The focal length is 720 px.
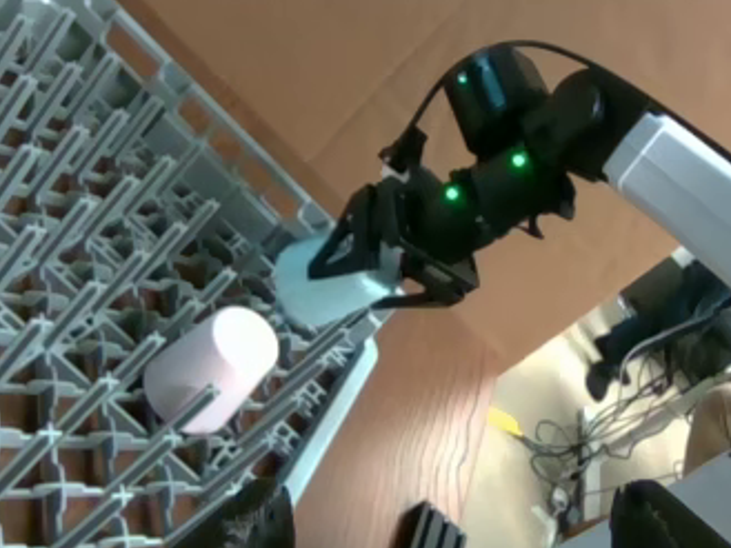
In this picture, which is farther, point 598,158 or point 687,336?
point 687,336

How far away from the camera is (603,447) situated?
2.70 m

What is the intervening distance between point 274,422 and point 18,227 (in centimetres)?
25.6

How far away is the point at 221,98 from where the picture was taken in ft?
3.07

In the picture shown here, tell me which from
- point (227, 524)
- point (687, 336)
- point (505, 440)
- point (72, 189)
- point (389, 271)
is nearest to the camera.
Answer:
point (227, 524)

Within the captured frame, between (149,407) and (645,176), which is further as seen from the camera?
(149,407)

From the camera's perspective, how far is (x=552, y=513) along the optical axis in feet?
7.95

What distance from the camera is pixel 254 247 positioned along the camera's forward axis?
2.477 feet

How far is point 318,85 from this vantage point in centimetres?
93.2

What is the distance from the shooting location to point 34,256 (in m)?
0.58

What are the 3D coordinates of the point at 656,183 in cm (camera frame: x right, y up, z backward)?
(17.9, 5.6, -42.3)

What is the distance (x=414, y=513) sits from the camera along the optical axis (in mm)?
715

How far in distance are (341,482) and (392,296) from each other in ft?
0.67

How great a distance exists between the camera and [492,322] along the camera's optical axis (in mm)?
1016

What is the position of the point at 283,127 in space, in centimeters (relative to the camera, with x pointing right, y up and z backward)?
(-10.4, 19.3, -97.0)

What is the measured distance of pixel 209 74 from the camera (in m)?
0.96

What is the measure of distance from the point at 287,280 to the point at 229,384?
11.0cm

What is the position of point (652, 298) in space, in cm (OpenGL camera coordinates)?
(122.9, -10.6, -296.2)

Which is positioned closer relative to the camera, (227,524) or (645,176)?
(227,524)

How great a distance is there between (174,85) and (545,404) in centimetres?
240.3

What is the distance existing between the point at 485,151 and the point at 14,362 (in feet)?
1.16

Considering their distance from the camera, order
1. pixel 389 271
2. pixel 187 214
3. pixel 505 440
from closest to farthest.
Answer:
pixel 389 271
pixel 187 214
pixel 505 440

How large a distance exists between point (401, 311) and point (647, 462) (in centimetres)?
218.5
